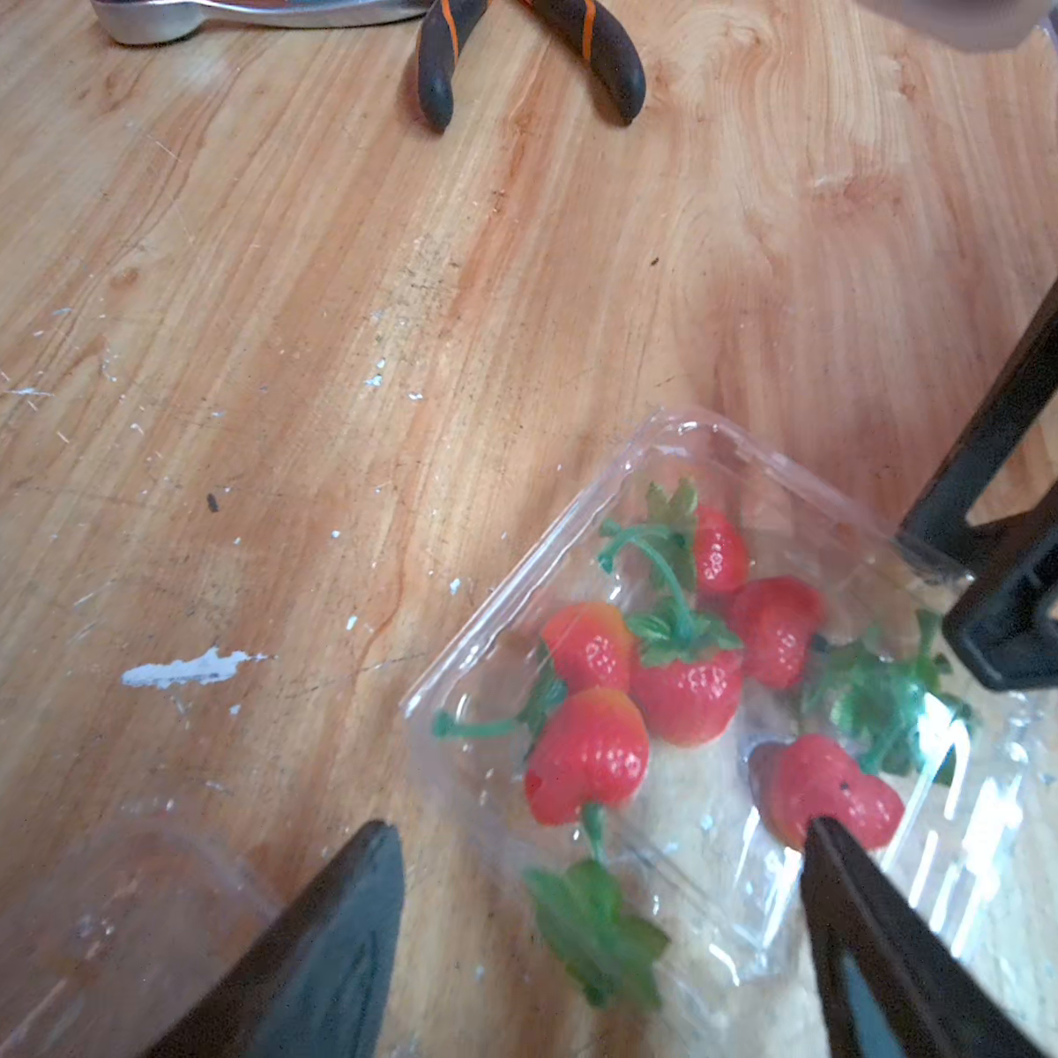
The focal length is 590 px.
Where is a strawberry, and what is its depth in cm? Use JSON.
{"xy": [848, 799], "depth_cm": 13.2}
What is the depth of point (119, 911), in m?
0.123
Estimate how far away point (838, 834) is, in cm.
8.4
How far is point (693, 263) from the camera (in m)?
0.224
